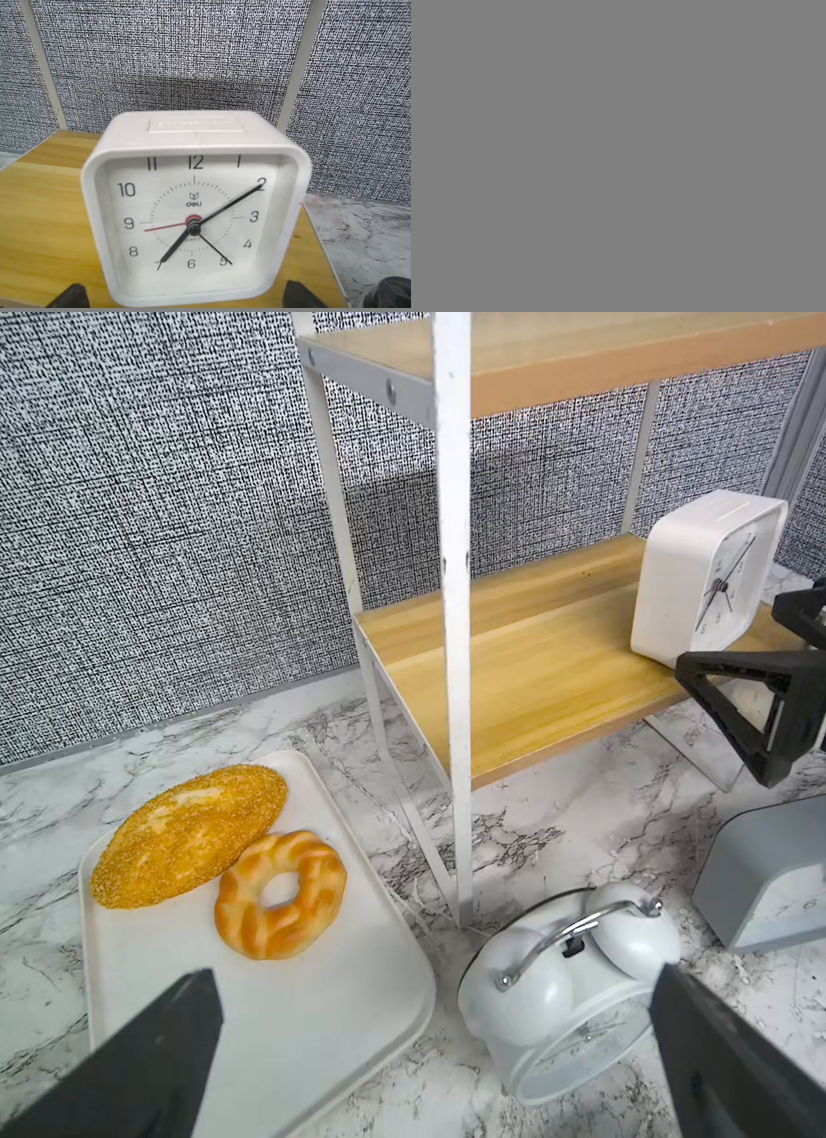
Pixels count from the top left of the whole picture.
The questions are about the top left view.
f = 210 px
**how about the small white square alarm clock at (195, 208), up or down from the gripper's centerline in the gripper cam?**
Up.

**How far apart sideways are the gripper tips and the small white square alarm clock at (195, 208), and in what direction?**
Right: 0.4 cm.

